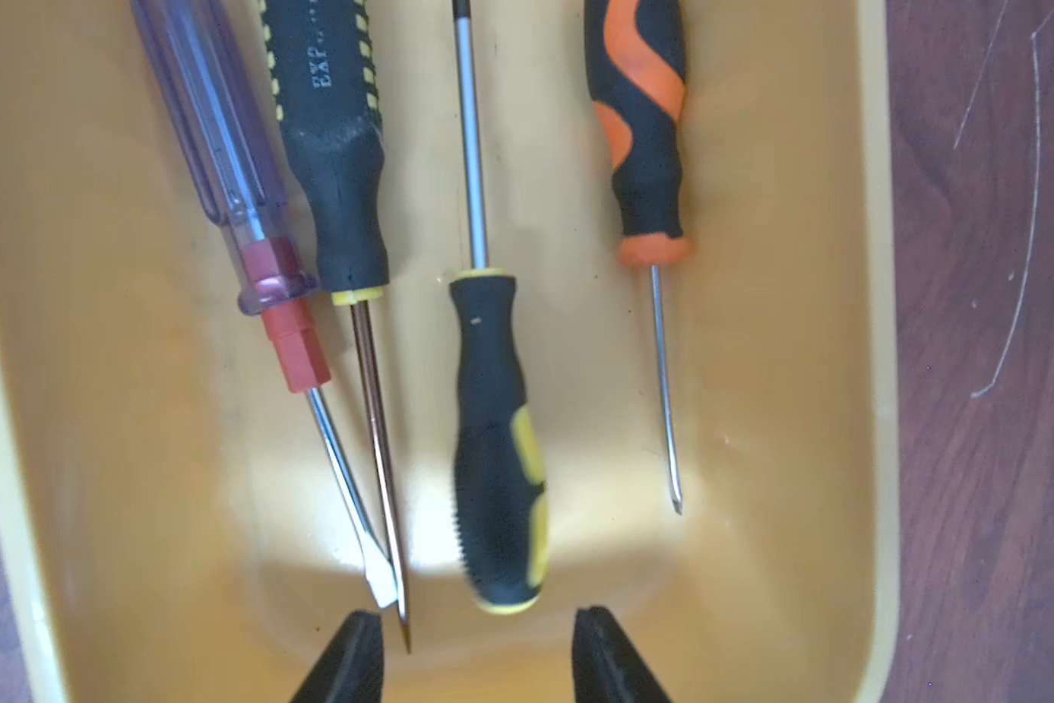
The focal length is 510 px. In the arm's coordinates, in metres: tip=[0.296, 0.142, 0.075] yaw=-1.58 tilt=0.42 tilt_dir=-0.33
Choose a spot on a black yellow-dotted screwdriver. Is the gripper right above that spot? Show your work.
Black yellow-dotted screwdriver: pixel (499, 458)
Spot straight below the gripper: (467, 557)
Gap right in the image ~ 0.008 m
Gap up in the image ~ 0.023 m
Image right, in the arm's axes = (cos(yaw), sin(yaw)) = (cos(-1.58), sin(-1.58)) = (-0.009, -1.000)
Image up, in the arm's axes = (-sin(yaw), cos(yaw)) = (1.000, -0.009)
Move = gap right * image right + gap up * image up = 0.008 * (-0.009, -1.000) + 0.023 * (1.000, -0.009) = (0.023, -0.008) m
New position = tip + move = (0.296, 0.142) + (0.023, -0.008) = (0.319, 0.134) m
Distance to move = sqrt(0.023**2 + (-0.008)**2) = 0.024 m
Lined up (within 0.02 m)? 0.024 >= 0.02, so no
